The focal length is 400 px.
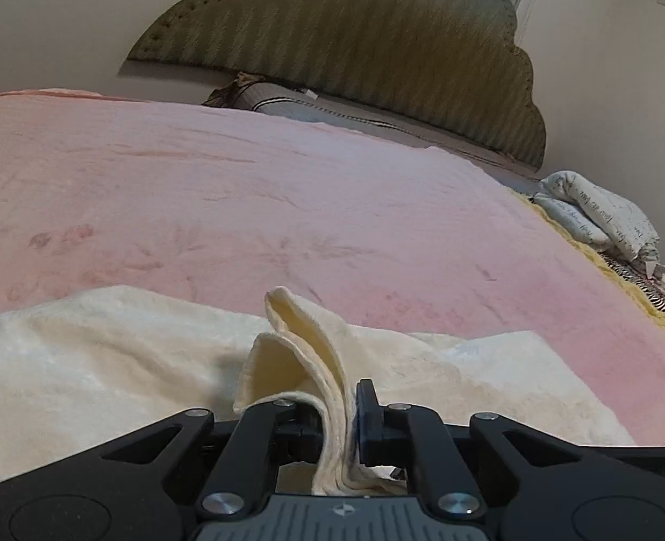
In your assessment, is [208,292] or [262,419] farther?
[208,292]

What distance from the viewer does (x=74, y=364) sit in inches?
5.88

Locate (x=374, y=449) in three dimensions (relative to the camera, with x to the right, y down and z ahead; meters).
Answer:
(0.011, 0.045, 0.094)

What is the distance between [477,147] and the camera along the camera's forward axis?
1.848 metres

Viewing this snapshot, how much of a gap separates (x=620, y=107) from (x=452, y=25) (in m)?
1.183

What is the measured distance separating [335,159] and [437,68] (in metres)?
1.302

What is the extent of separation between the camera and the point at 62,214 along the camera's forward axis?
0.244m

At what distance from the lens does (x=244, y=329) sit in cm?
20.4

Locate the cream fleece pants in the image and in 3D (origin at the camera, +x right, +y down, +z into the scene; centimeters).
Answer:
(51, 363), at (-12.4, 3.8, 14.2)

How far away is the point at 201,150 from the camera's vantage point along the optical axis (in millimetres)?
424

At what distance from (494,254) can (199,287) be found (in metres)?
0.359

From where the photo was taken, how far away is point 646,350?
40.7 cm

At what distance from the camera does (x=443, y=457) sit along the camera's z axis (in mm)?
72

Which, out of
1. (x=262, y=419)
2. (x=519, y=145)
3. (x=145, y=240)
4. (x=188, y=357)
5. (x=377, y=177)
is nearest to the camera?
(x=262, y=419)

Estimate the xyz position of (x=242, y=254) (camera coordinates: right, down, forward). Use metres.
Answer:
(-0.064, -0.012, 0.284)

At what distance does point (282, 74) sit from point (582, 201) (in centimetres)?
107.9

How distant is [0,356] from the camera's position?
4.91 inches

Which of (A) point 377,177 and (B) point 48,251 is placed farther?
(A) point 377,177

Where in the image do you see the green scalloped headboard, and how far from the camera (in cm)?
[373, 50], 139.7 cm

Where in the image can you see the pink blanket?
[293,201]
